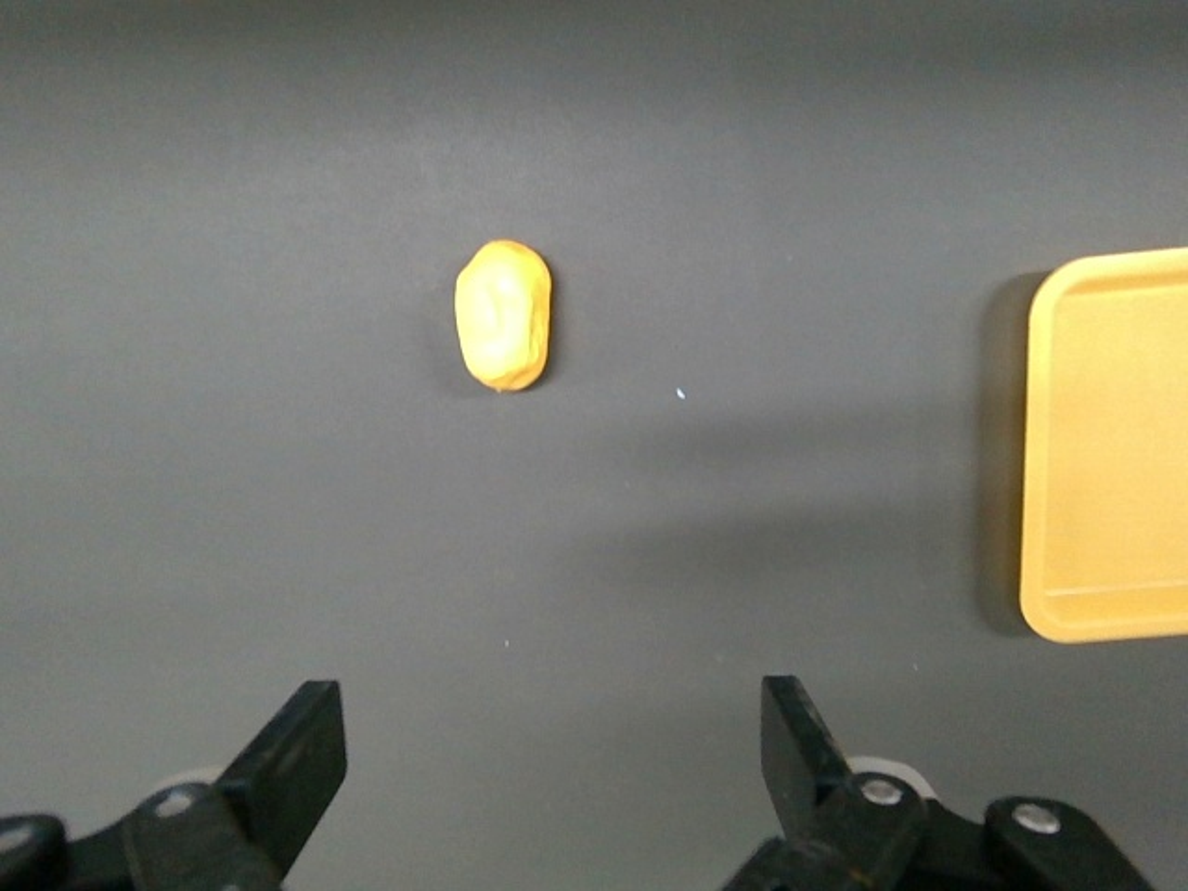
> How wide does the hand have to open to take the potato (m)? Format: JSON
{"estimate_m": 0.059}
> Can u tell how long the potato is
Report lengths in m. Format: JSON
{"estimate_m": 0.093}
> From this vantage point, how far off is the potato (m)? Format: JSON
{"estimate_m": 0.437}
